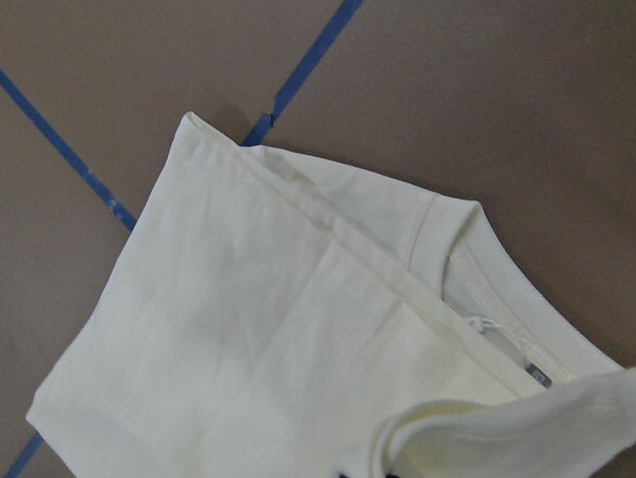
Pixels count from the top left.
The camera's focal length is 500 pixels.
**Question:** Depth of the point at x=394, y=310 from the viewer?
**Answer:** roughly 0.287 metres

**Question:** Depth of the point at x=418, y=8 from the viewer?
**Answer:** roughly 0.269 metres

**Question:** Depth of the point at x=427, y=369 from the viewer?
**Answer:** roughly 0.282 metres

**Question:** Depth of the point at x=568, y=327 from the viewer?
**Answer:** roughly 0.253 metres

